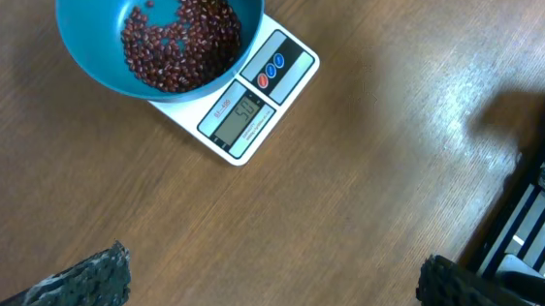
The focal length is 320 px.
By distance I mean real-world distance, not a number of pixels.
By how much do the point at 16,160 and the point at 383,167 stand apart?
0.394m

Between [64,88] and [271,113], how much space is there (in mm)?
230

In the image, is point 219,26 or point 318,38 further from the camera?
point 318,38

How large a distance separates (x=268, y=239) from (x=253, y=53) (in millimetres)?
198

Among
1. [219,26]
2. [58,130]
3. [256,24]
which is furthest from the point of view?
[58,130]

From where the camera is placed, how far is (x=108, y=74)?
0.281m

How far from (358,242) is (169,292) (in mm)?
202

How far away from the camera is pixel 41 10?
36.5cm

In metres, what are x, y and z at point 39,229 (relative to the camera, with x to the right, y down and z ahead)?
(-0.240, 0.079, 0.325)

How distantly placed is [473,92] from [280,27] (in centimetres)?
23.8

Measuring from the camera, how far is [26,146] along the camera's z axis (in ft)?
1.113

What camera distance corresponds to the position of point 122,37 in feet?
1.044

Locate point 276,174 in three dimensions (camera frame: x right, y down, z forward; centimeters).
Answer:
(0.5, 2.4, 34.1)

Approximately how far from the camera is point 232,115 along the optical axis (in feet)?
1.086

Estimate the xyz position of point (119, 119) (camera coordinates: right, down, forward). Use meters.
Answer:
(-0.166, -0.036, 0.346)

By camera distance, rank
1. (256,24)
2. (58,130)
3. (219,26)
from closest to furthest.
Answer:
(256,24) < (219,26) < (58,130)

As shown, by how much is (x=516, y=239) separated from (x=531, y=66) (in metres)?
0.210

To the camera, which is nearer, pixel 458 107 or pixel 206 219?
pixel 206 219

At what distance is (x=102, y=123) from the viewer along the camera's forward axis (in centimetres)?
34.5

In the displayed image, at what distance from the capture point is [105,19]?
1.000 ft

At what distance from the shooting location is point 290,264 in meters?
0.326

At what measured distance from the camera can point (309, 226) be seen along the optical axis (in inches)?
13.11

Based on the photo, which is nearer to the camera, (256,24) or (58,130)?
(256,24)
